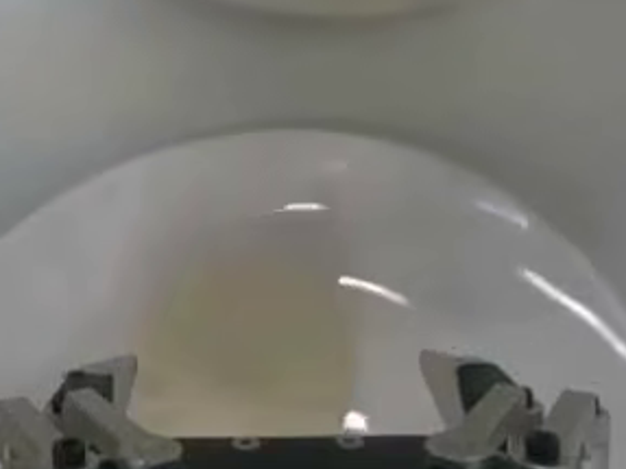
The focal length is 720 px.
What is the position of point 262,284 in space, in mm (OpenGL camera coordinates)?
(-20, -19, -271)

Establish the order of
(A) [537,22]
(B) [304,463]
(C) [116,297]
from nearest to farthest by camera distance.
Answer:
1. (B) [304,463]
2. (C) [116,297]
3. (A) [537,22]

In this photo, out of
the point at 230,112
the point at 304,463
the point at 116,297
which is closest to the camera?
the point at 304,463

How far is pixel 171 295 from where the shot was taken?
10.27 inches

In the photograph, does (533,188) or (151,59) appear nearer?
(151,59)

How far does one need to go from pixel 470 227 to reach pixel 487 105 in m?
0.055

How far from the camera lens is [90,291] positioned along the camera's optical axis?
0.250 m

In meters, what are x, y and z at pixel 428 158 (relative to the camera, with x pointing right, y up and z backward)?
(0.043, 0.029, -0.277)

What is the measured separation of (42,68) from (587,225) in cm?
23.0

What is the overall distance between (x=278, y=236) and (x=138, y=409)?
0.266 feet

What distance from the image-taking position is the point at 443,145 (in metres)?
0.299

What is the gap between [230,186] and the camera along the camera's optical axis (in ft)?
0.850

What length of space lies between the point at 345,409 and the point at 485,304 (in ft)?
0.226

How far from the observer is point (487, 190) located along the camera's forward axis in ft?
0.929

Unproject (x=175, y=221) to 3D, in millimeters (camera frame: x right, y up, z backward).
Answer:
(-50, 5, -256)

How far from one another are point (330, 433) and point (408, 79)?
144mm

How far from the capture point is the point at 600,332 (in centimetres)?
30.1

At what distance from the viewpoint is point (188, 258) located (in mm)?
261

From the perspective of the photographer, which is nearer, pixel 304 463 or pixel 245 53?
pixel 304 463

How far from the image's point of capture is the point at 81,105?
0.267 meters

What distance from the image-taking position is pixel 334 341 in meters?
0.280

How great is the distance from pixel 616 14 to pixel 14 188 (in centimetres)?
26.3
